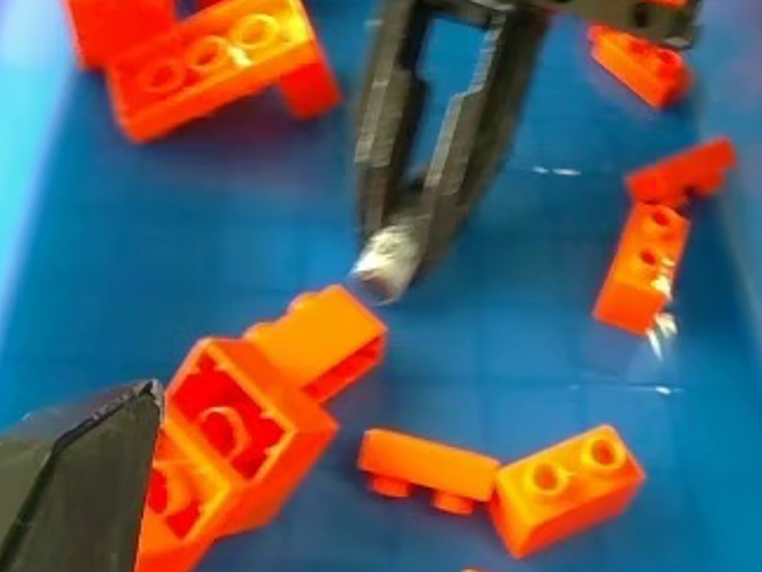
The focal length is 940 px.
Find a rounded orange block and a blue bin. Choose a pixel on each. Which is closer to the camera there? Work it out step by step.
Rounded orange block: pixel (584, 481), depth: about 20.4 cm
Blue bin: pixel (19, 260), depth: about 24.2 cm
Depths: 20.4 < 24.2
Answer: rounded orange block
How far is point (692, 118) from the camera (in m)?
0.294
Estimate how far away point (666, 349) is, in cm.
24.5
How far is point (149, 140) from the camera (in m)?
0.272
